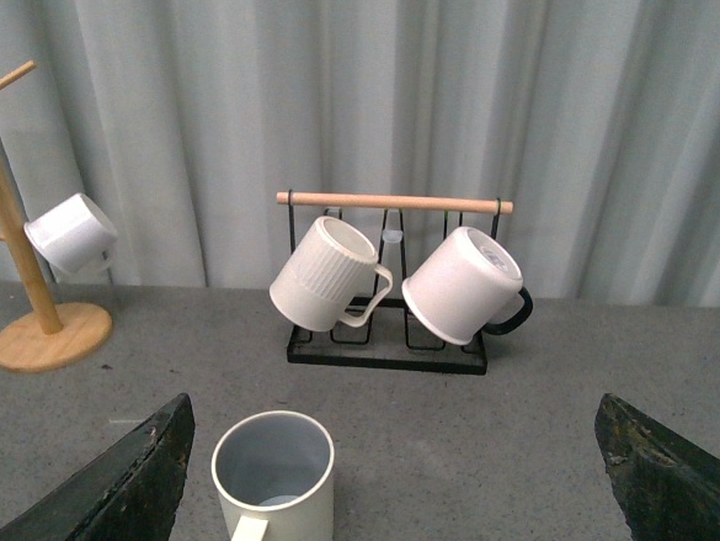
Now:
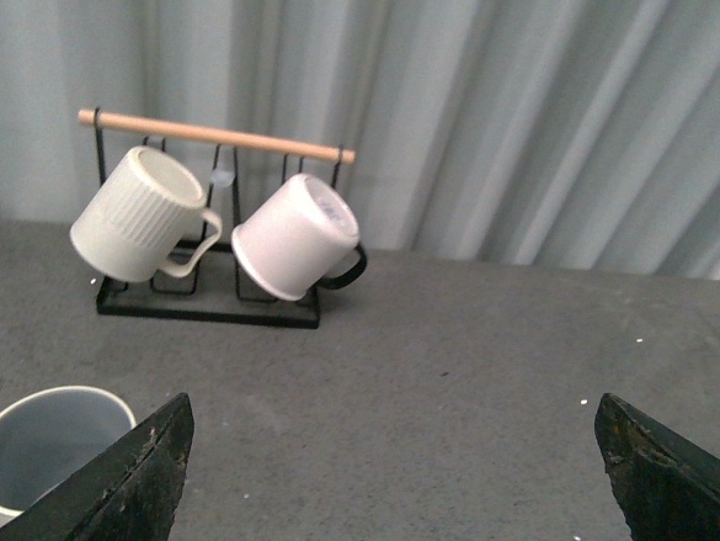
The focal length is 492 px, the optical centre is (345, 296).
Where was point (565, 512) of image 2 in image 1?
out of view
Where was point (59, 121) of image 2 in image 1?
[258, 205]
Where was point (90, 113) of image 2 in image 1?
[285, 194]
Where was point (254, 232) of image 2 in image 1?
[422, 281]
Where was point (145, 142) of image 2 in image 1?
[326, 213]
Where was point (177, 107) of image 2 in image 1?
[349, 183]
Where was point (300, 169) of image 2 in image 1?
[461, 224]
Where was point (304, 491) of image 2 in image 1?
[483, 528]
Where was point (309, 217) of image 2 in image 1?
[473, 263]
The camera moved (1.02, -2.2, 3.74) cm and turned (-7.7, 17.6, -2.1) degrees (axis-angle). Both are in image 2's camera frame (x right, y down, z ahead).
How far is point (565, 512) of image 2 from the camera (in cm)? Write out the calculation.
Match in image 1: out of view, so can't triangulate
Depth: about 41.7 cm
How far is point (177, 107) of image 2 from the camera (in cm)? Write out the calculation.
Match in image 1: (349, 183)
Lens distortion: small
Without the rotation = (349, 183) rotated by (7.7, -17.6, 2.1) degrees = (196, 100)
Disparity in x = 196 - 177 = 19 px
Pixels from centre = 196 - 345 = -149 px
Depth = (focal length * move right - pixels from centre * move ahead) / disparity = (492 * 1.02 - (-149) * 3.74) / 19 = (501.84 - (-557.26)) / 19 = 1059.1 / 19 = 55.7 cm
